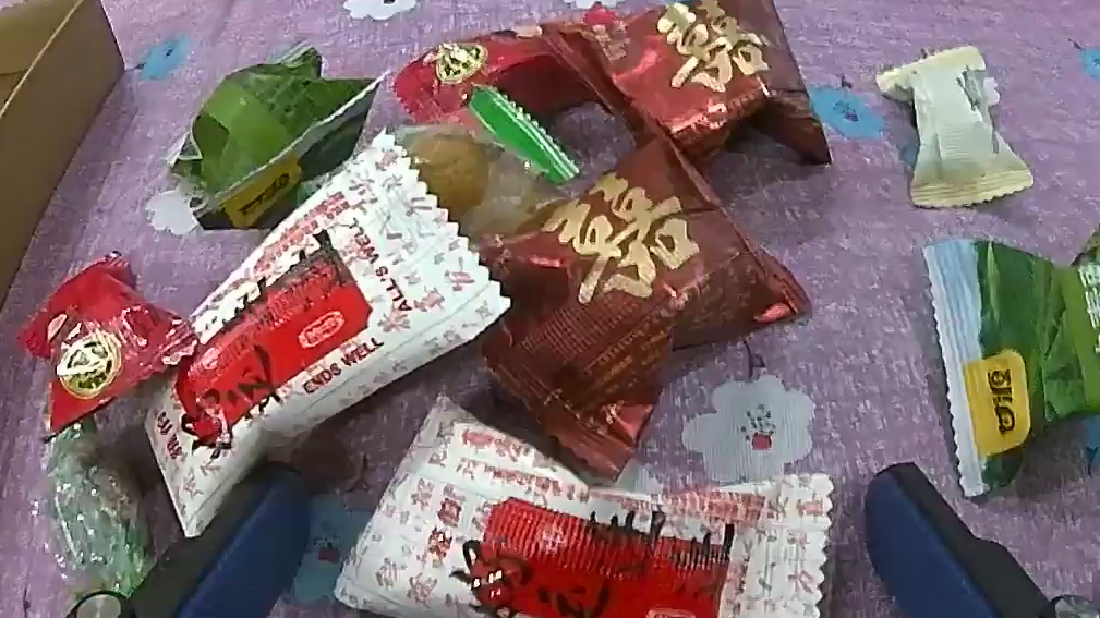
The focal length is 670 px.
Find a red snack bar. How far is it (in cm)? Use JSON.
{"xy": [630, 274], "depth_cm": 10.7}
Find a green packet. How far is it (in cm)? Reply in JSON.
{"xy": [273, 125], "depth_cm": 12.9}
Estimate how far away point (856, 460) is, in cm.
11.6
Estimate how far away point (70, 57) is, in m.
0.157
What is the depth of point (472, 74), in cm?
14.7
